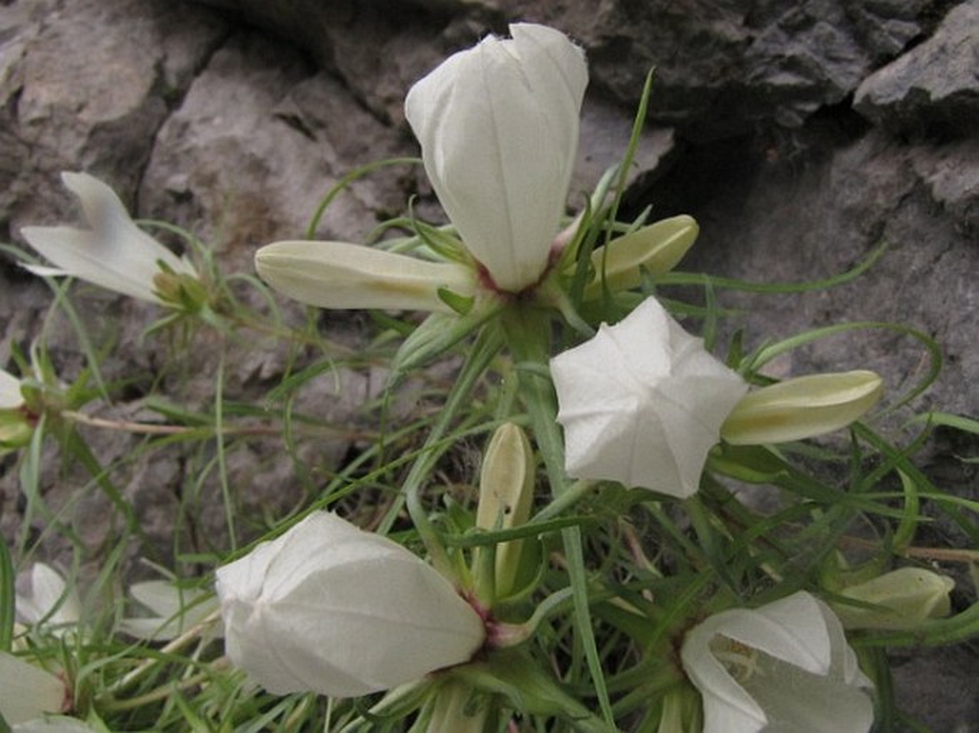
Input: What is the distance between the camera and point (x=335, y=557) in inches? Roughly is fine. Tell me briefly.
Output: 8 inches, roughly.
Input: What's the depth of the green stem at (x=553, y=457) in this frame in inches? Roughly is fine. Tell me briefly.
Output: Looks like 9 inches.
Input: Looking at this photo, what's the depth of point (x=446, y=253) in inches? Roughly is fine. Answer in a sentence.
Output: That's 10 inches.
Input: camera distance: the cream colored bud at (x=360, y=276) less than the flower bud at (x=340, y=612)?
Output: nope
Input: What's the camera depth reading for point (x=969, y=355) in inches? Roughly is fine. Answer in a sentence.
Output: It's roughly 11 inches from the lens.
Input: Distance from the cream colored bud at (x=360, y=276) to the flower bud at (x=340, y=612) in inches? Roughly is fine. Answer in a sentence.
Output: I'd say 2 inches.
